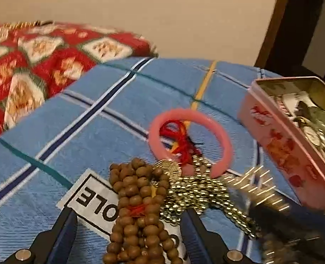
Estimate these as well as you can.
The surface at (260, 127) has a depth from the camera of 211 millimetres.
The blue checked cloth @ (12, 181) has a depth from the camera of 113 millimetres.
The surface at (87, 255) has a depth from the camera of 104 millimetres.
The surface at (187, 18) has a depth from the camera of 1140 millimetres.
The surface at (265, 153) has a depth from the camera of 207 millimetres.
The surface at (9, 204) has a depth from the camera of 102 millimetres.
